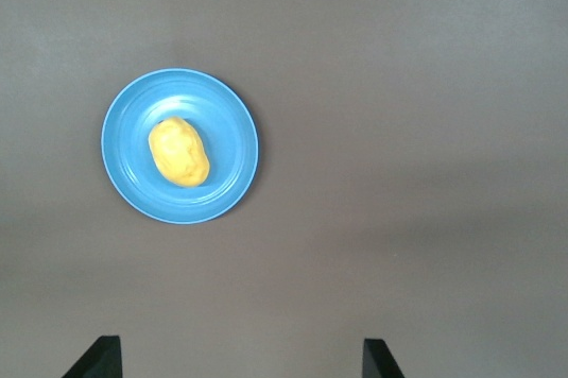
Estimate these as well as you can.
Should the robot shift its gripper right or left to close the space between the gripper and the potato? left
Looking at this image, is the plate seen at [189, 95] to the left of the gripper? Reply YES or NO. YES
